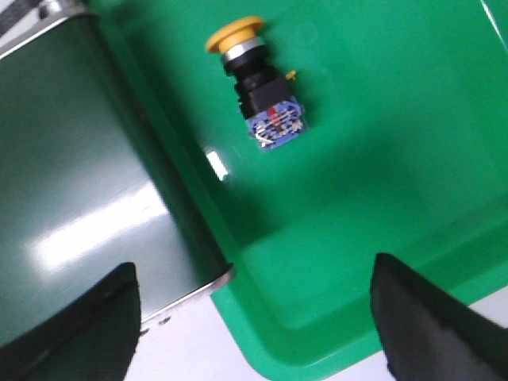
Counting only the direction the gripper points, the green tray at (398, 168) is ahead of the jaw tips by 14.9 cm.
Relative to the end effector, the green tray at (398, 168) falls on the right.
